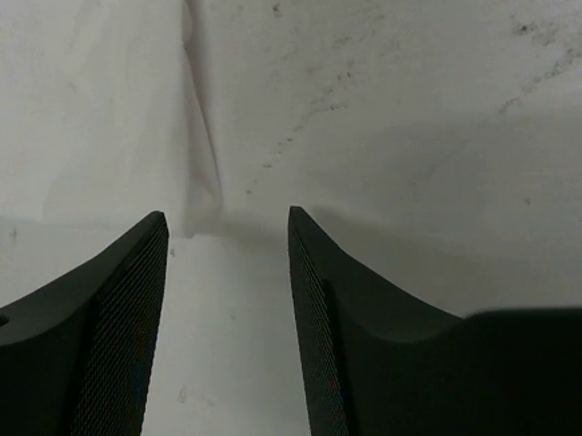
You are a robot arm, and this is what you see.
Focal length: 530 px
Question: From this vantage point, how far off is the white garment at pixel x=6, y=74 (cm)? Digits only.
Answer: 24.6

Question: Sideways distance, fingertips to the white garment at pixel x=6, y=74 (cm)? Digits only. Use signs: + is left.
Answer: 10.6

